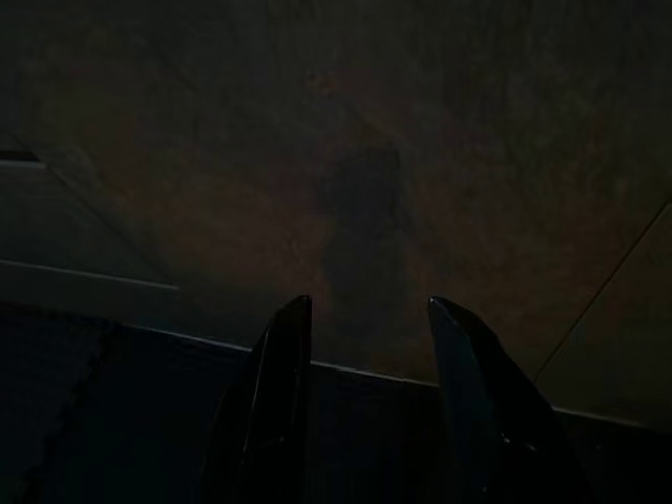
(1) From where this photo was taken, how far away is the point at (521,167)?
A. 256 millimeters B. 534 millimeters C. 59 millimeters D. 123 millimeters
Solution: A
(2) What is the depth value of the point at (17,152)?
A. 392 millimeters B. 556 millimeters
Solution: A
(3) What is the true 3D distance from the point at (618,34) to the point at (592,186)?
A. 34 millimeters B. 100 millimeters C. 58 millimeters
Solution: B
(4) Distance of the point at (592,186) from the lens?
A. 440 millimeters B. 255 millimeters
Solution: B
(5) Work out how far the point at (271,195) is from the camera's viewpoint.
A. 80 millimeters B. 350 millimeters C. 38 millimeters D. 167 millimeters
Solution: B
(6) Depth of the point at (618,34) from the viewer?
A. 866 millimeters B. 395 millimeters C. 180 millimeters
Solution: C
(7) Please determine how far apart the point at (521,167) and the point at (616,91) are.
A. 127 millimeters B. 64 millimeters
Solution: B
